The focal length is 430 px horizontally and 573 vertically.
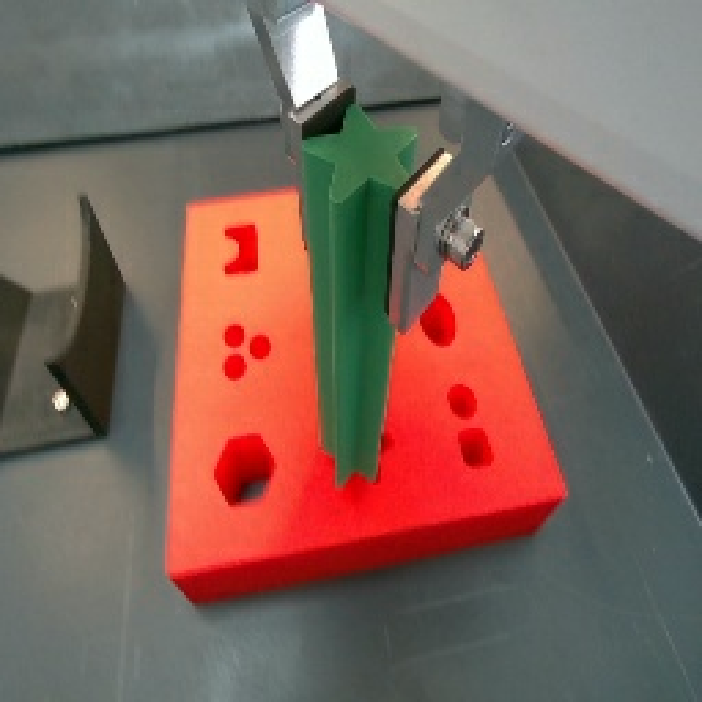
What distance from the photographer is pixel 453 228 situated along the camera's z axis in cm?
10.9

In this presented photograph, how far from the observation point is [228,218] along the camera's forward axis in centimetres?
34.9

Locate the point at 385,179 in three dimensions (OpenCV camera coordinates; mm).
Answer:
(12, -35, 118)

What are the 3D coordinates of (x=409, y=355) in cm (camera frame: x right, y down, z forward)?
(4.5, 0.2, 28.9)

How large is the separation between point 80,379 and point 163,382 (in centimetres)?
6.2

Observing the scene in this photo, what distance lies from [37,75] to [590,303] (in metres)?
0.585

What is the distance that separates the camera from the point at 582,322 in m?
0.366

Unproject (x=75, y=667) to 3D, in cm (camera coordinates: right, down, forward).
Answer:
(-15.7, 14.0, 24.9)

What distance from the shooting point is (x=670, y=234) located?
311 millimetres

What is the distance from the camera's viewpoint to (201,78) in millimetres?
473

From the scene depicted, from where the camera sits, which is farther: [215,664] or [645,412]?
[645,412]

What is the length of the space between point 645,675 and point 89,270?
0.415 meters

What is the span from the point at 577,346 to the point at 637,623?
160 millimetres

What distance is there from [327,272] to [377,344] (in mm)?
29

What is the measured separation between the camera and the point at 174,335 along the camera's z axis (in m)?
0.355

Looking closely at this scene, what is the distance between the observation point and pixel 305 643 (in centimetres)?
25.5

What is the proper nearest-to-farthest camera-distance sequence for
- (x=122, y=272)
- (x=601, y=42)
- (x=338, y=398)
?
(x=601, y=42)
(x=338, y=398)
(x=122, y=272)

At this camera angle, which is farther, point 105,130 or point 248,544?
point 105,130

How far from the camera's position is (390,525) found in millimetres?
238

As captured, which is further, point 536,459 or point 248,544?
point 536,459

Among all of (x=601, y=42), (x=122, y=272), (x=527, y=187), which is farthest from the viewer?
(x=527, y=187)

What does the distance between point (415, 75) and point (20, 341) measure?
17.64 inches

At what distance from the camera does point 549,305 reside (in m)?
0.374
